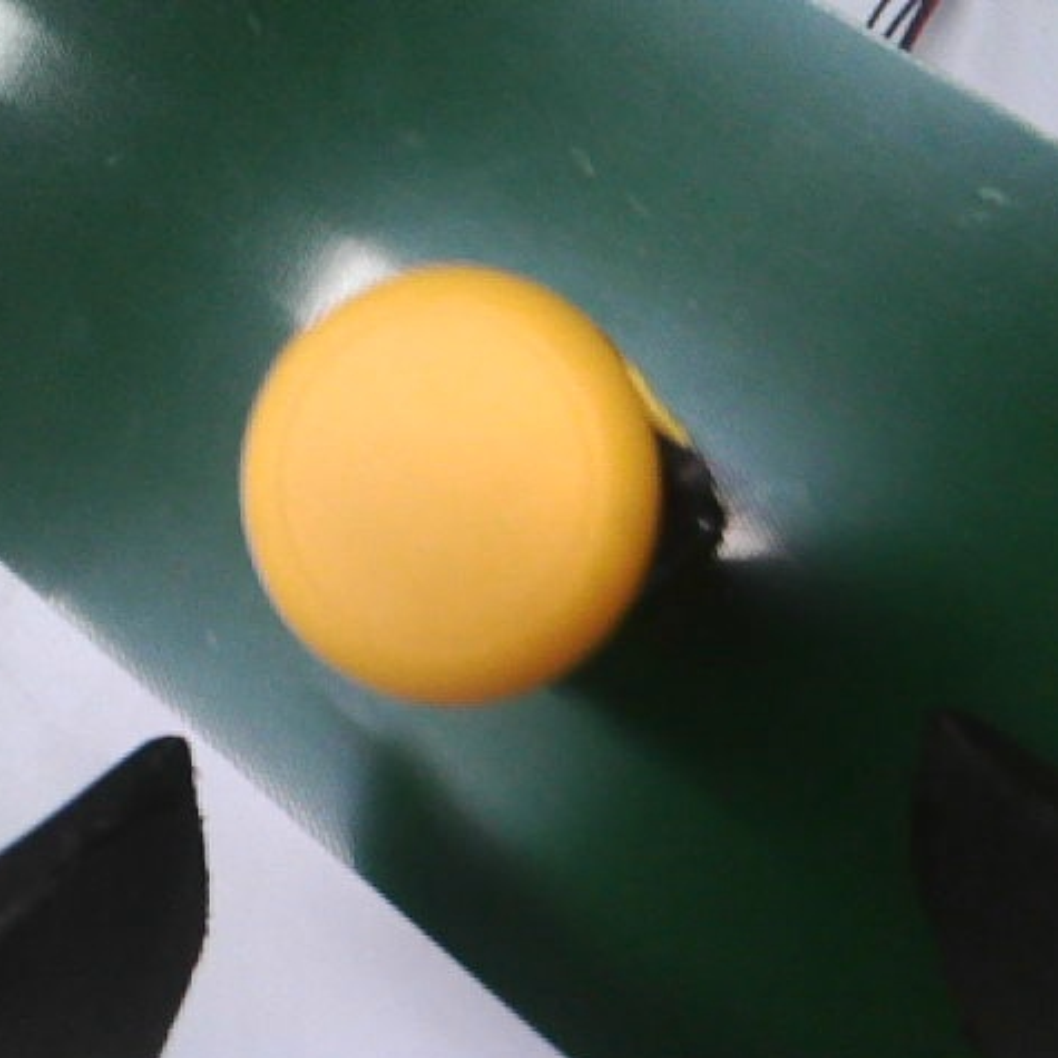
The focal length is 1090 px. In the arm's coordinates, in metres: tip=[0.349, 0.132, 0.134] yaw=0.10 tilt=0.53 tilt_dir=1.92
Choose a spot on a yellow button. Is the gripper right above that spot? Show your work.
Yellow button: at (453, 455)
Going straight down, the gripper lands at: (613, 769)
Offset right in the image ≈ -0.003 m
Offset up in the image ≈ 0.031 m
Image right, in the arm's axes = (cos(yaw), sin(yaw)) = (cos(0.10), sin(0.10)) = (0.995, 0.100)
Image up, in the arm's axes = (-sin(yaw), cos(yaw)) = (-0.100, 0.995)
Move = offset right × image right + offset up × image up = -0.003 × (0.995, 0.100) + 0.031 × (-0.100, 0.995) = (-0.006, 0.031) m
New position = tip + move = (0.349, 0.132) + (-0.006, 0.031) = (0.343, 0.163) m
Length of the move = √((-0.006)² + 0.031²) = 0.032 m
Lined up (within 0.02 m)? 0.032 ≥ 0.02, so no
